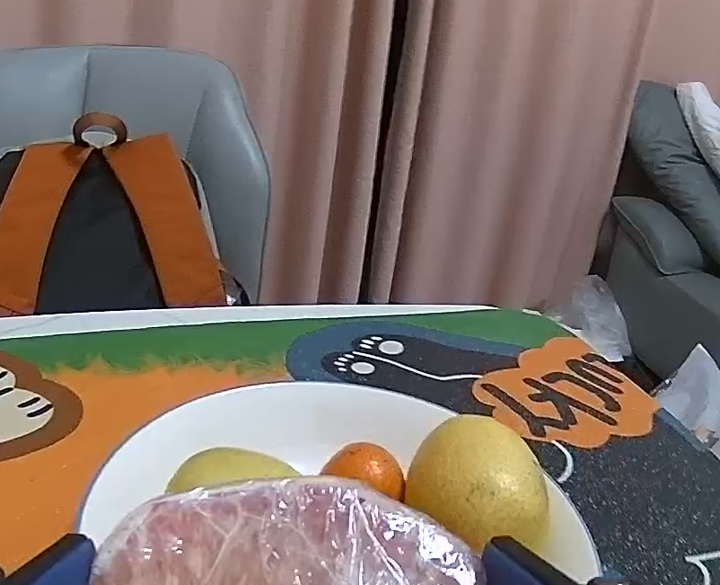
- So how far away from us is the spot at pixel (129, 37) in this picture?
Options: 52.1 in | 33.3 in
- 52.1 in
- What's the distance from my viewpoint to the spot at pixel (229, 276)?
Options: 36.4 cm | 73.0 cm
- 73.0 cm
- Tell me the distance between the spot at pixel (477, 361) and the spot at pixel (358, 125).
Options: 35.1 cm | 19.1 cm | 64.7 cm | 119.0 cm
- 119.0 cm
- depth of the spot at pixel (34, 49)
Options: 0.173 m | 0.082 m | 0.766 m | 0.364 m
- 0.766 m
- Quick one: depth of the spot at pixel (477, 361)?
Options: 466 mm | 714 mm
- 466 mm
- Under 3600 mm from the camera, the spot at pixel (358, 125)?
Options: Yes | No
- Yes
